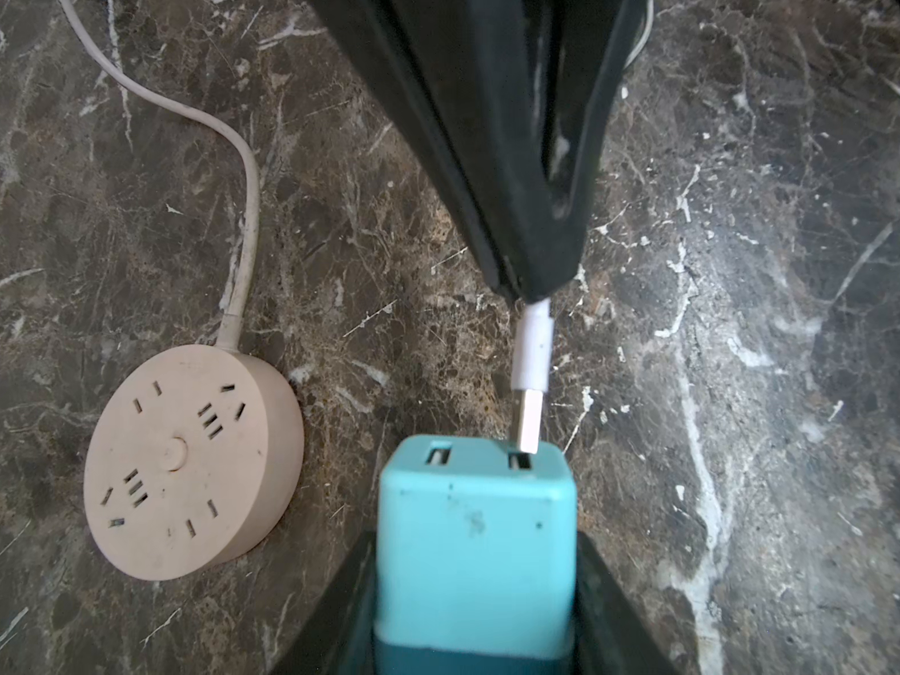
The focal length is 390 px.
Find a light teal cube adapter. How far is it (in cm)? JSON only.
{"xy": [477, 533], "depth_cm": 7.4}
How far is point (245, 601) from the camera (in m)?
0.188
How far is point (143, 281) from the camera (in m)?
0.248
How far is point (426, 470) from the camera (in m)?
0.078
